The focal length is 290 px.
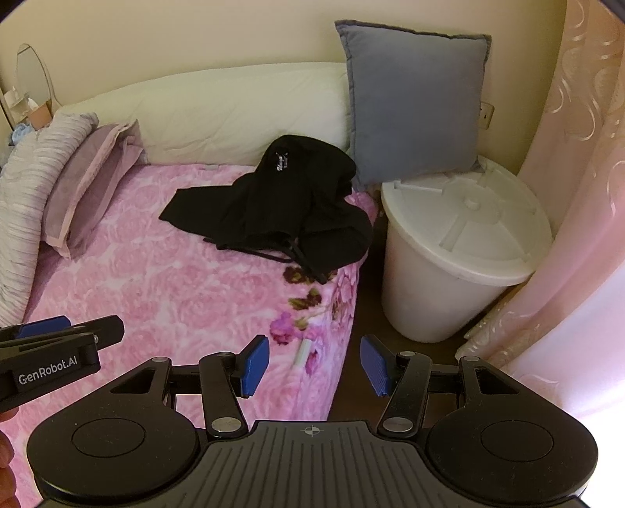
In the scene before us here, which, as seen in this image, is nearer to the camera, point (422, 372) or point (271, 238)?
point (422, 372)

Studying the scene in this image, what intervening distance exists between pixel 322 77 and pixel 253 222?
0.402m

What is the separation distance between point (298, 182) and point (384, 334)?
2.141 feet

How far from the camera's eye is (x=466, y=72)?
1.673ft

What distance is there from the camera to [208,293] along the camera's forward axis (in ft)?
1.891

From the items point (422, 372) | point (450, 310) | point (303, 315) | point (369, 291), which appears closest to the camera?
point (422, 372)

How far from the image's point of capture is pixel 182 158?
2.669 ft

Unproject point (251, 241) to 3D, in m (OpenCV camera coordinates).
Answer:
(-0.119, -0.065, 0.610)

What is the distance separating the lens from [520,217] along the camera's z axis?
0.609 m

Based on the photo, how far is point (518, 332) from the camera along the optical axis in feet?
2.073

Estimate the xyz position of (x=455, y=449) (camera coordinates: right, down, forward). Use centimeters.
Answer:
(3.0, 3.6, 4.6)

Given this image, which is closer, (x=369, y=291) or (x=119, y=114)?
(x=119, y=114)

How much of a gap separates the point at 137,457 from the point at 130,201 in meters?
0.928

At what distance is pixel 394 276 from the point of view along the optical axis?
2.641ft

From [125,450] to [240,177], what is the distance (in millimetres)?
767

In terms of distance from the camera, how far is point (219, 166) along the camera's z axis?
0.802 meters

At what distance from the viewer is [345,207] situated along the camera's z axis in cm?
62.6

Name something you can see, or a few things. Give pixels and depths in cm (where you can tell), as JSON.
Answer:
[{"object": "grey cushion", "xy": [413, 101], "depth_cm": 55.6}, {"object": "pink curtain", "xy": [578, 195]}, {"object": "white lidded bin", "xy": [461, 250], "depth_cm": 56.5}]
